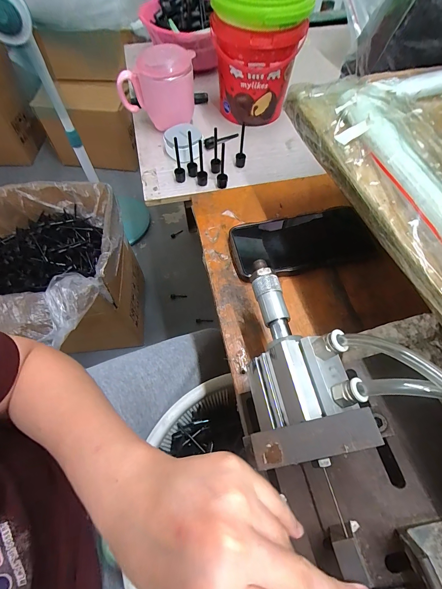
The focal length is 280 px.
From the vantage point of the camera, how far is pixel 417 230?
0.597 feet

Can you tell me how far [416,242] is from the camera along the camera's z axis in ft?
0.593

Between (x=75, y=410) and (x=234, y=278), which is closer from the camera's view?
(x=75, y=410)

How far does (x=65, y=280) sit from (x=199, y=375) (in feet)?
1.247

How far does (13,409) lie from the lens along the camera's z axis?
242 mm

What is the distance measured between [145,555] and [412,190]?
0.877 feet

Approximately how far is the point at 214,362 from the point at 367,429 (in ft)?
1.166

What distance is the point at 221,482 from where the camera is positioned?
0.150 meters

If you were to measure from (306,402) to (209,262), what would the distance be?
211mm

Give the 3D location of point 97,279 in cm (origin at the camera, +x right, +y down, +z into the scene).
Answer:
(-28.2, -3.3, 65.0)

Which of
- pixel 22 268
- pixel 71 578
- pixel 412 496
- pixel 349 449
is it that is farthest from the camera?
pixel 22 268

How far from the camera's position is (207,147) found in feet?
1.483

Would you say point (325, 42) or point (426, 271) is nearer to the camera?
point (426, 271)

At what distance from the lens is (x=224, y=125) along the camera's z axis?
18.61 inches

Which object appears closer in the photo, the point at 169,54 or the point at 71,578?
the point at 71,578

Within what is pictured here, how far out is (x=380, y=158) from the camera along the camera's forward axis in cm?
21.1

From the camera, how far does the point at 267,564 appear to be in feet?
0.433

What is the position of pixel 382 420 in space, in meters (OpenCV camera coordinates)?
(0.109, 0.085, 0.191)

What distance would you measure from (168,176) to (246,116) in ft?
0.578

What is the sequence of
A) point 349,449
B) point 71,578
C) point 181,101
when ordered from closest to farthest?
point 349,449, point 71,578, point 181,101

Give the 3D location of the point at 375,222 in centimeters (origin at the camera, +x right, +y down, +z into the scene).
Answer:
(11.1, -5.2, 20.3)

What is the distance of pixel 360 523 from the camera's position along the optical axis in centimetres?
19.1

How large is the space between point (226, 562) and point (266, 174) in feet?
1.414
